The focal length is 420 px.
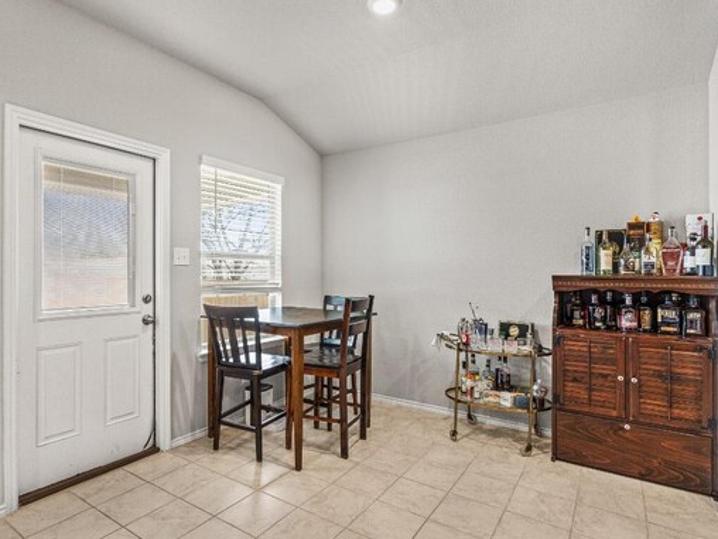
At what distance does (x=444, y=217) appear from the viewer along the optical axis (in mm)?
3732

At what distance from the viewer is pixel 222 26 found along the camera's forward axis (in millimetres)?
2563

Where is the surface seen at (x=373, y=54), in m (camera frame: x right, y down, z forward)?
(0.10, -1.48, 2.91)

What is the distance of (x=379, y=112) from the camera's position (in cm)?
357

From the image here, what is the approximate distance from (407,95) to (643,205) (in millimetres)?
1861

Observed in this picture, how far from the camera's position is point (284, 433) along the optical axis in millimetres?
3132

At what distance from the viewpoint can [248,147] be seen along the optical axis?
349cm

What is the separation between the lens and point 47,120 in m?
2.22

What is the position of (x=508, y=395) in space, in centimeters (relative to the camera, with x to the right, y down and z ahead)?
(106, 90, 305)

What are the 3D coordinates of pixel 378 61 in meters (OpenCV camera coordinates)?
(0.13, -1.48, 3.01)

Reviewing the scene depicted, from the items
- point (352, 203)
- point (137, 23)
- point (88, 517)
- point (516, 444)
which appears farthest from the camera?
point (352, 203)

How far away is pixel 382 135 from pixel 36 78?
8.50ft

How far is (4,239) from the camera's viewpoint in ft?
6.76

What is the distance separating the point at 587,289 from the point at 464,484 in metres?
1.48

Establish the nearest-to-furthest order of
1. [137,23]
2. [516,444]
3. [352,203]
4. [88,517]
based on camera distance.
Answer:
[88,517] → [137,23] → [516,444] → [352,203]

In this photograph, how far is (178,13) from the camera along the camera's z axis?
243cm

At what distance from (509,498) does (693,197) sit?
2.26 metres

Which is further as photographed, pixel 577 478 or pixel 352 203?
pixel 352 203

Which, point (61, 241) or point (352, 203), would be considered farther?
point (352, 203)

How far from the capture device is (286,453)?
2813 millimetres

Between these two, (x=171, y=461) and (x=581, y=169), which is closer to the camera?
(x=171, y=461)

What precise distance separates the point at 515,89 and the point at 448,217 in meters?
1.09

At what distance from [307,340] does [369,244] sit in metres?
1.15
